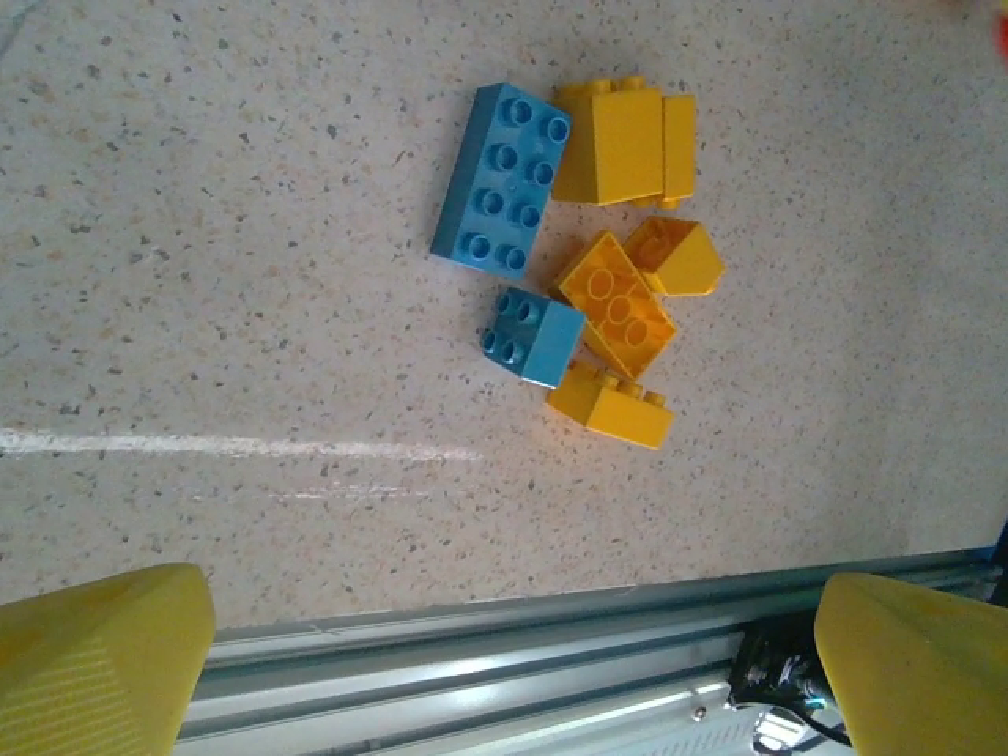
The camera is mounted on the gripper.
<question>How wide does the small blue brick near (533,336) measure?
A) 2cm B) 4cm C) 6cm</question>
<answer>B)</answer>
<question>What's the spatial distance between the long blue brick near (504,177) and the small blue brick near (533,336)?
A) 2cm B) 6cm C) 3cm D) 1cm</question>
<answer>B)</answer>
